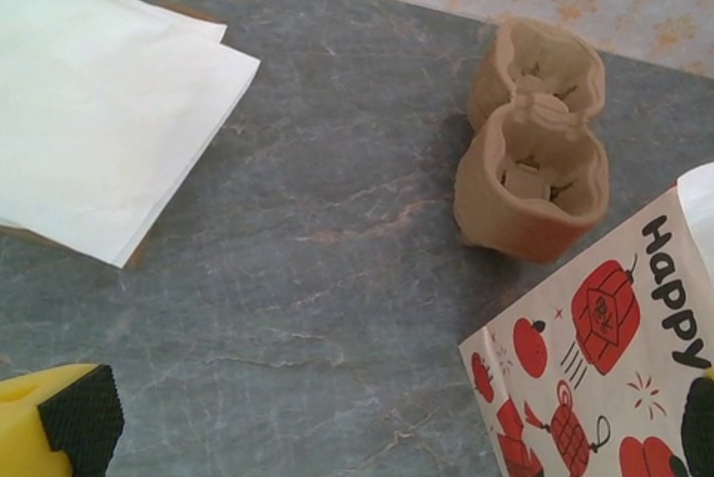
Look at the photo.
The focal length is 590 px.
[request] Seen in this image, does the gripper lie right or left of the moulded pulp cup carrier?
[reply] Left.
[request] Can you confirm whether the folded paper napkins at (63,94) is to the right of the gripper?
[reply] No.
[request] Compared with the folded paper napkins at (63,94), which side is the tall paper bag at (595,341) on in the image, left or right?
[reply] Right.
[request] With the moulded pulp cup carrier as the destination, does the tall paper bag at (595,341) travel closer to the camera or farther from the camera?
[reply] Farther.
